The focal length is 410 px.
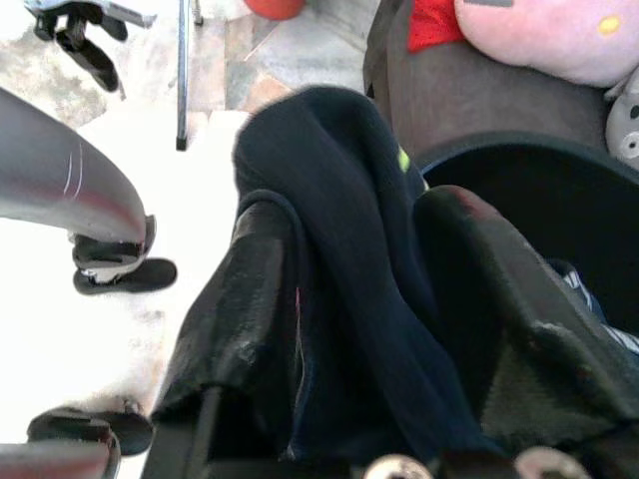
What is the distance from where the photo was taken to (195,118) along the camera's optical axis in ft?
3.176

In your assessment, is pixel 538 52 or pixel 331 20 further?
pixel 331 20

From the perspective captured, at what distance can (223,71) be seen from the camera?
103.8 cm

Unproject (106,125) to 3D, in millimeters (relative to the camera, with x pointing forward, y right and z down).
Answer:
(906, -483, -245)

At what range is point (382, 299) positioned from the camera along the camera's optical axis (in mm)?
91

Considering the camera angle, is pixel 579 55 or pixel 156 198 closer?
pixel 579 55

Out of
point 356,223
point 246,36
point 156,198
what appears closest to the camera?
point 356,223

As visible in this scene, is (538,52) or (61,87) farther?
(61,87)

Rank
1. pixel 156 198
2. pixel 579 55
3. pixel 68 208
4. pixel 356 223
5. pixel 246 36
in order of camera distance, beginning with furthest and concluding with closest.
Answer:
pixel 246 36, pixel 156 198, pixel 579 55, pixel 68 208, pixel 356 223

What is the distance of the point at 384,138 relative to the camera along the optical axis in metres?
0.097

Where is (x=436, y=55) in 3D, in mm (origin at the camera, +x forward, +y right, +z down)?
(723, 213, -322)

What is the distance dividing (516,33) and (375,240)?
2.183ft

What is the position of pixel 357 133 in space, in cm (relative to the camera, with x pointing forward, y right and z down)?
(9.6, 0.9, -2.4)

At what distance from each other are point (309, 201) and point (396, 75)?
2.632 feet

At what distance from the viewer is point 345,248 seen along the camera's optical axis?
8.9 cm

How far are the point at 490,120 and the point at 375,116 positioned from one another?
640 mm

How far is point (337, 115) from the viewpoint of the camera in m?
0.096

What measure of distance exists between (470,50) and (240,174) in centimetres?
73.5

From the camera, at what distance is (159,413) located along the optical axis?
0.067 metres

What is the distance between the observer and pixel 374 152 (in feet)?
0.315

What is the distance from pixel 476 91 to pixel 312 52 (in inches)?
24.11

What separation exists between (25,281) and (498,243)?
0.901 meters

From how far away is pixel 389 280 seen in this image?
0.092 meters
